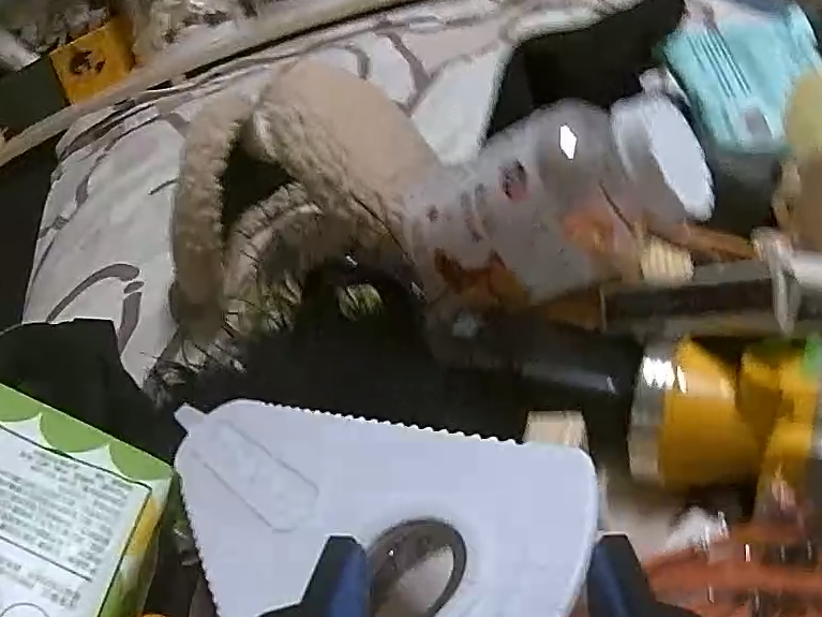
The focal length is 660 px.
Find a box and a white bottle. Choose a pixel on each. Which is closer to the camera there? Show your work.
Box: pixel (93, 60), depth ≈ 71.6 cm
White bottle: pixel (546, 215), depth ≈ 22.1 cm
Compare the depths: 22.1 < 71.6
Closer: white bottle
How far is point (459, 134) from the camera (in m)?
0.423
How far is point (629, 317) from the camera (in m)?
0.229
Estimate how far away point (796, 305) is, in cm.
16.7
